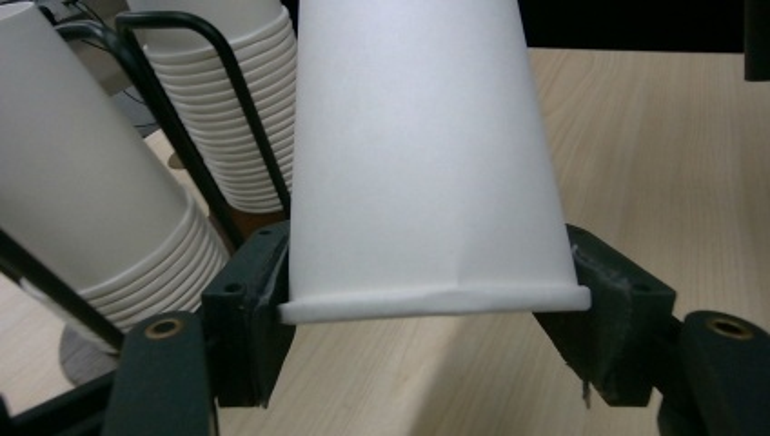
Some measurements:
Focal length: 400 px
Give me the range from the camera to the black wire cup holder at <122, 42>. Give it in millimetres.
approximately 137mm
